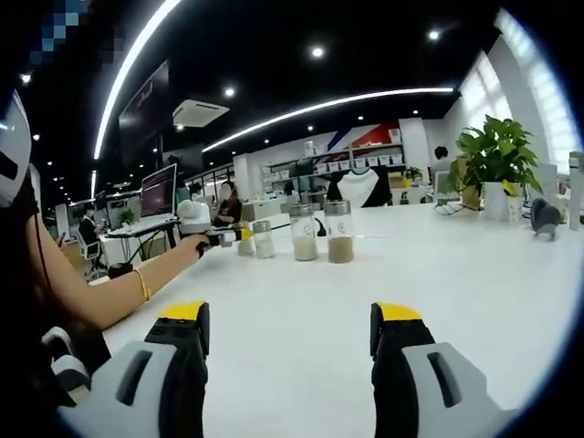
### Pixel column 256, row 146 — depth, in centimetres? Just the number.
553.2

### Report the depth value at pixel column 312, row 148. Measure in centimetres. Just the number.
525.6

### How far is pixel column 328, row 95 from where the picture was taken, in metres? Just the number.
3.497

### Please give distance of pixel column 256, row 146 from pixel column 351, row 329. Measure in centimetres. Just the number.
593.6

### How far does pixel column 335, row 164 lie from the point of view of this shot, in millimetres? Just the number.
5102

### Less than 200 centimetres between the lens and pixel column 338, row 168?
no

